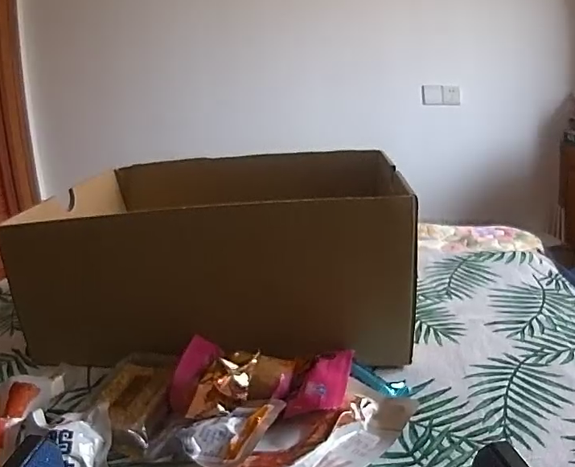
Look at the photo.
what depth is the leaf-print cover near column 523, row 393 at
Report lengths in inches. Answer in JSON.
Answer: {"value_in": 11.4}
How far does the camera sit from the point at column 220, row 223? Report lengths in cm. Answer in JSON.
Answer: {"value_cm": 31.0}
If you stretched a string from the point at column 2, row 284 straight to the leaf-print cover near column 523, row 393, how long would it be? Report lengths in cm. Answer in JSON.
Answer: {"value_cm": 59.3}
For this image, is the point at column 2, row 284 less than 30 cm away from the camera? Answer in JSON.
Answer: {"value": false}
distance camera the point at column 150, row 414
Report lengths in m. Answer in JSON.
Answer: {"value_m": 0.270}
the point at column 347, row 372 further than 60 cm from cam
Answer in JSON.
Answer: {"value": false}
